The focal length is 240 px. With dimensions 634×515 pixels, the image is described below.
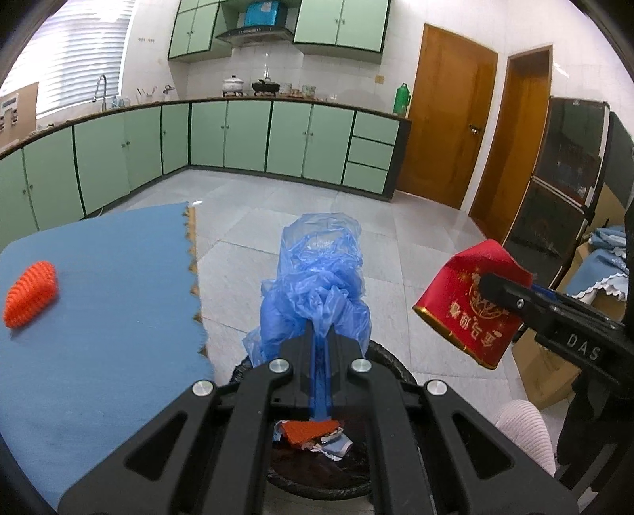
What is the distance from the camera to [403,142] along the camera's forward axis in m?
1.77

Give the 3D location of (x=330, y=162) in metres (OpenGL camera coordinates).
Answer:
(0.093, 0.842, -1.989)

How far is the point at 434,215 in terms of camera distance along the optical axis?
6.783 feet

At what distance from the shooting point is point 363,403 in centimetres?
6.9

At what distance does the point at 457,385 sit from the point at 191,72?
3781 mm

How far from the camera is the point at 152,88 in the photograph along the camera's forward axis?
1.63 metres

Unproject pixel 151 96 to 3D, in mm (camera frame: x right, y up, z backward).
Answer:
(-1782, 1746, -1676)

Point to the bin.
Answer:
(380,359)

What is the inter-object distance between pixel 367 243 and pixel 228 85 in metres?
2.12

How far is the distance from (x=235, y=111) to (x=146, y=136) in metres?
0.85

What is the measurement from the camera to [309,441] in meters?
0.46

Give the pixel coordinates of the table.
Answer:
(98, 317)

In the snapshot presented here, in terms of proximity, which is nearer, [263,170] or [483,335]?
[483,335]

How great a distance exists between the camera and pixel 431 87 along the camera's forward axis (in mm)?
1830

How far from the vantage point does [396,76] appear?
1.85 meters

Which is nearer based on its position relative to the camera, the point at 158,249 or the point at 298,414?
the point at 298,414

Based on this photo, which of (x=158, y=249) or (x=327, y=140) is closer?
(x=158, y=249)

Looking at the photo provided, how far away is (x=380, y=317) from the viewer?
3.077ft

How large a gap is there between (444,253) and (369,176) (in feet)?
3.08

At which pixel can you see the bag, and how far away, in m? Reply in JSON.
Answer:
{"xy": [317, 277], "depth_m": 0.132}
